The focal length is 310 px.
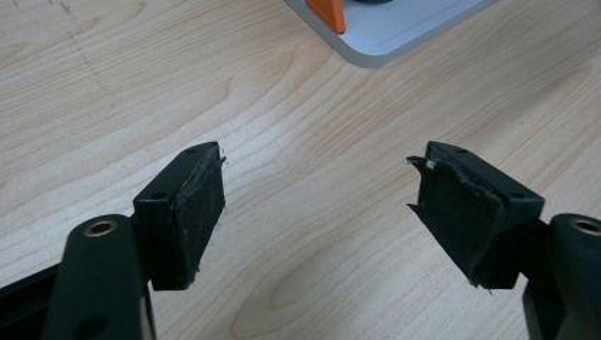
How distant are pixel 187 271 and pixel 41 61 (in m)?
0.20

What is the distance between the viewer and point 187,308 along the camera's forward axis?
0.464 ft

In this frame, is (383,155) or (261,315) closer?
(261,315)

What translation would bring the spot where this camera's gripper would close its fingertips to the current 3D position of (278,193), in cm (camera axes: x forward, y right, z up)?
(6.3, -1.7, -1.7)

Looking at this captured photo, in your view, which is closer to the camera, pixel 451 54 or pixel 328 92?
pixel 328 92

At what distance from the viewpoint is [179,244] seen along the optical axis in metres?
0.08

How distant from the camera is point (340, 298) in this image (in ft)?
0.49

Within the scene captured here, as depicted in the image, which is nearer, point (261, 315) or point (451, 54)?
point (261, 315)

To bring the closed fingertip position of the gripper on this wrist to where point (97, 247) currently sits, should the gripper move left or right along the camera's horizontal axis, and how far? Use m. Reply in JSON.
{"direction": "left", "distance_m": 0.049}

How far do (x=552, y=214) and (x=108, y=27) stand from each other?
0.31m

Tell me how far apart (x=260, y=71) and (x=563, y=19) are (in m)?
0.27

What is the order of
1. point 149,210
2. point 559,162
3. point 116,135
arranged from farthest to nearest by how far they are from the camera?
1. point 559,162
2. point 116,135
3. point 149,210

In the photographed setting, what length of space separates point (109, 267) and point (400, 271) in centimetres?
13.6

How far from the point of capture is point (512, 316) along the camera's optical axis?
153mm

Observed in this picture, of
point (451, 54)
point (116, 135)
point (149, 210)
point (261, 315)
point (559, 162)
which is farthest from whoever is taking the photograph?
point (451, 54)

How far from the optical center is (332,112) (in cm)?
19.8

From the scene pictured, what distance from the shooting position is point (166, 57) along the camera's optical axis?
0.20m

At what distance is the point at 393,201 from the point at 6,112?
8.96 inches

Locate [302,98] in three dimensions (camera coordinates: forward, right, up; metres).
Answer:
(0.201, 0.001, 0.047)

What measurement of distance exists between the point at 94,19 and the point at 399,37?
216mm

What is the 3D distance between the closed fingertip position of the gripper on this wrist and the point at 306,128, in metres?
0.09

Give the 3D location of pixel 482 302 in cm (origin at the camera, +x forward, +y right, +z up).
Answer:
(15.5, 9.2, -6.7)

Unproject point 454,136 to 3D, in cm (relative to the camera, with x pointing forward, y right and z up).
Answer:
(19.9, 10.0, 2.2)

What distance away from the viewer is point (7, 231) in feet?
0.49

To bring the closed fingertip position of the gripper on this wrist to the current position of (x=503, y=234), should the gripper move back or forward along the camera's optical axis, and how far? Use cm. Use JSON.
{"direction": "back", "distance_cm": 3.6}

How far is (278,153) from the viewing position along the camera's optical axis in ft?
0.59

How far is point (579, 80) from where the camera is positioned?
23.4cm
